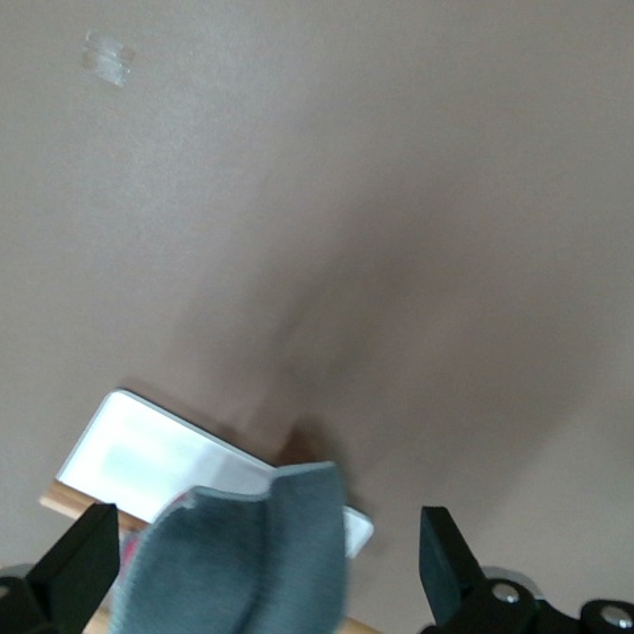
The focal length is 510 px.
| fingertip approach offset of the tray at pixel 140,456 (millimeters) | 226 |
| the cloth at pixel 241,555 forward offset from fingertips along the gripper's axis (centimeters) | 14.5 |
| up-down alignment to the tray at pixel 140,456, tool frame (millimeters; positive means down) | 61 |
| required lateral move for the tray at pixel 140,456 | left |
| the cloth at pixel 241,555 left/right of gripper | left |
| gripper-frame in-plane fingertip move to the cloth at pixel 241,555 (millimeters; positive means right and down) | (-29, 95) |
